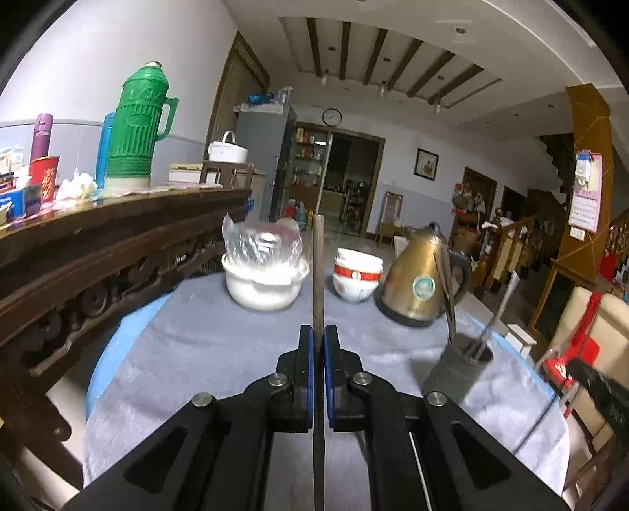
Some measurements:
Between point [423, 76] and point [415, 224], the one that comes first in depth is point [423, 76].
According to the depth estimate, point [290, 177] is 3.9 metres from the camera.
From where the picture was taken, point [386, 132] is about 4.0 metres away.
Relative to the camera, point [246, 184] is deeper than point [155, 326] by 1.1 metres.
